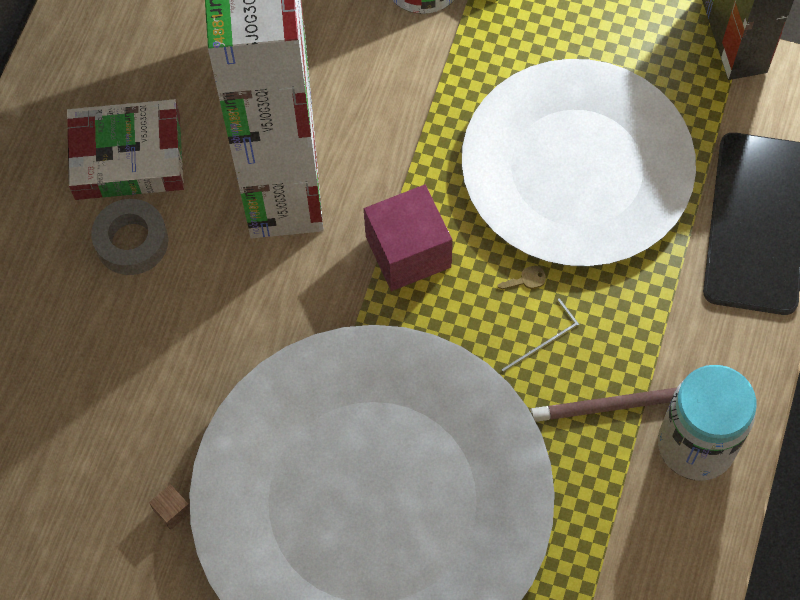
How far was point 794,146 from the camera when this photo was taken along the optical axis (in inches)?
53.22

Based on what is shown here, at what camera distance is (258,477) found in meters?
1.25

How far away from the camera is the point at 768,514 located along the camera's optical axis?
1.99 meters

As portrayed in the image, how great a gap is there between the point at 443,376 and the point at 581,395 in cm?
10.8

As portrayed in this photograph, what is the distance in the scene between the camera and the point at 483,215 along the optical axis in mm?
1318

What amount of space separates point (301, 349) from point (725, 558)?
355 mm

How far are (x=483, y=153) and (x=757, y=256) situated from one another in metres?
0.23

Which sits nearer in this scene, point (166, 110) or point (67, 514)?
point (67, 514)

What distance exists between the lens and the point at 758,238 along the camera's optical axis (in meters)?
1.32

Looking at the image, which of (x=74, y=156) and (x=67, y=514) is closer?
(x=67, y=514)

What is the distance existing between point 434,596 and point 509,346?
207 mm

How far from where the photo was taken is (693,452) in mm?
1191

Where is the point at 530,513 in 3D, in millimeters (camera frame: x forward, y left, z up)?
(1221, -96, -157)

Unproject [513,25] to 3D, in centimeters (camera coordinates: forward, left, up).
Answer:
(140.7, -9.6, 23.3)

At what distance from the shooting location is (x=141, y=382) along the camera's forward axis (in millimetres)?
1287

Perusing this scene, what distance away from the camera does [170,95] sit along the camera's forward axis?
1388mm
